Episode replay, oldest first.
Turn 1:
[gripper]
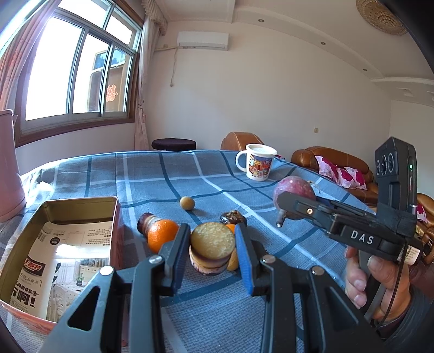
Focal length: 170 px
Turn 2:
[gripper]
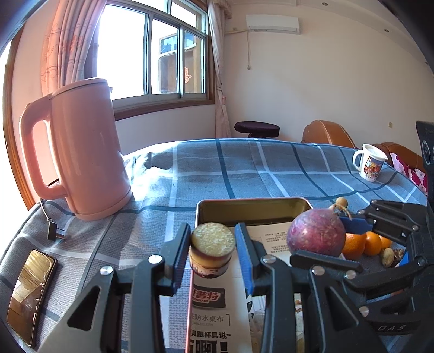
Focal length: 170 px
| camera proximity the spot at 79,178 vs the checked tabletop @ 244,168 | spot at 79,178 |
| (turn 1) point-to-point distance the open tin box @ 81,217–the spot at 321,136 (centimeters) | 325.2 |
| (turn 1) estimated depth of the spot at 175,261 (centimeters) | 7.8 |
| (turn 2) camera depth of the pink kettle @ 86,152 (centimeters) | 20.1 |
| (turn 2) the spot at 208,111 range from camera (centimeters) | 214.8 |
